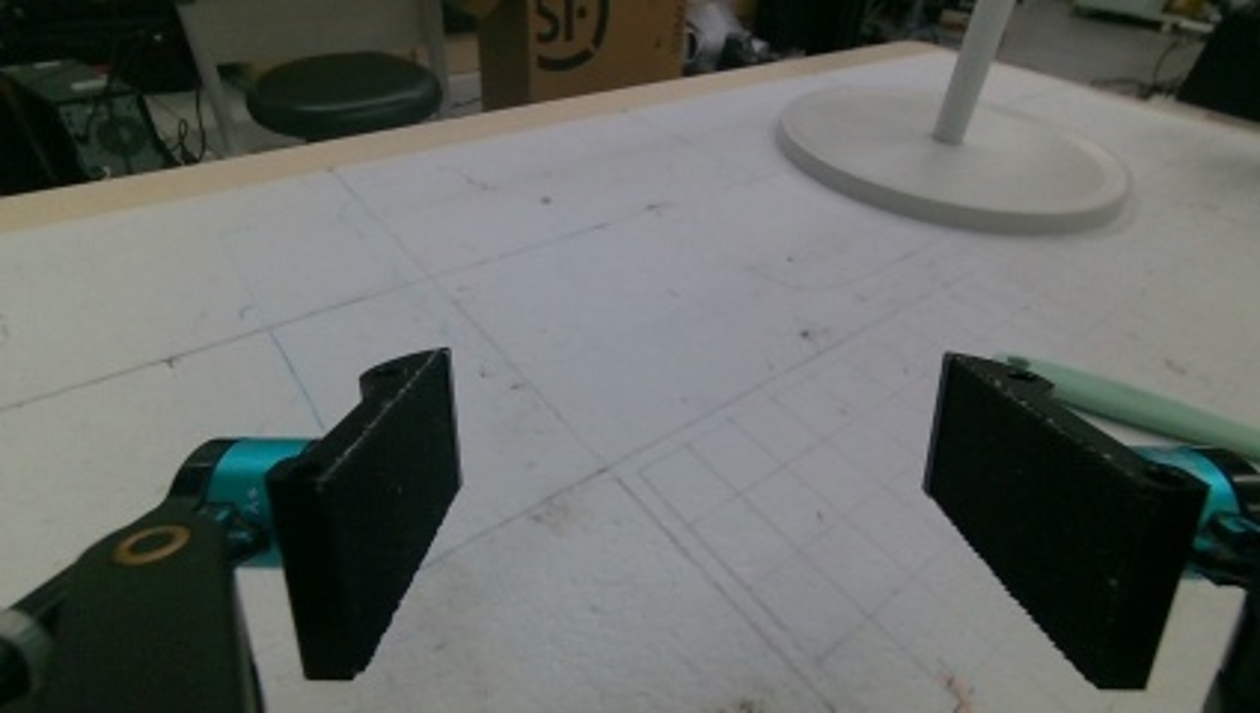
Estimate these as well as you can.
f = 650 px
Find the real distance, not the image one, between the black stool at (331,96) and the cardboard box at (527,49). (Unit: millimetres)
747 mm
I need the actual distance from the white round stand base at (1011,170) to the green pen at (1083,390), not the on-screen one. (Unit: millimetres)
206 mm
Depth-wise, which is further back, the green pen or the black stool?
the black stool
